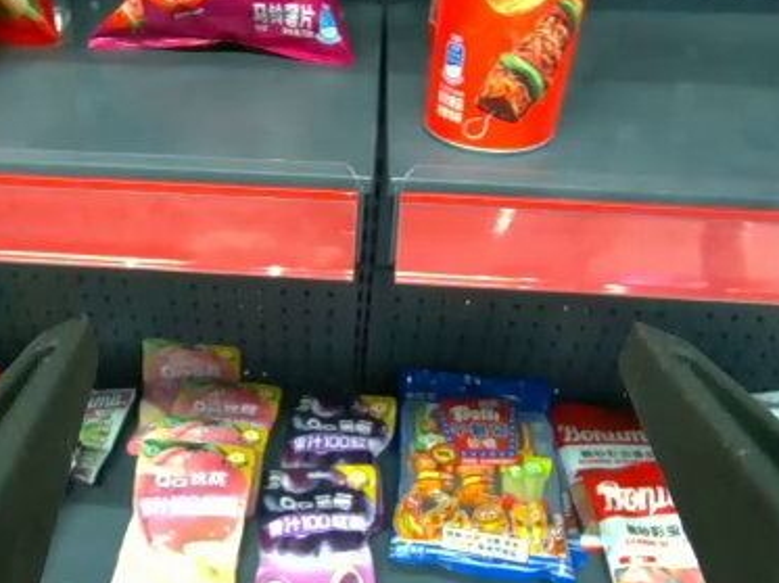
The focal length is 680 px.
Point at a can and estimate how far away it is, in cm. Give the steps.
Pixel: (506, 32)
Opposite edges: (430, 58), (569, 73)
Size in the image = √((569 - 430)² + (73 - 58)²) = 140 px
True size ≈ 6.3 cm
Distance from the camera = focal length · true size / size in the image = 680 · 6.3 / 140 = 30.6 cm
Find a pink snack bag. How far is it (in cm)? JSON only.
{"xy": [282, 19], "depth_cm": 40.9}
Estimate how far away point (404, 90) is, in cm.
38.1
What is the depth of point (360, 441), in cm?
69.4
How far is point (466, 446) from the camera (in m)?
0.673
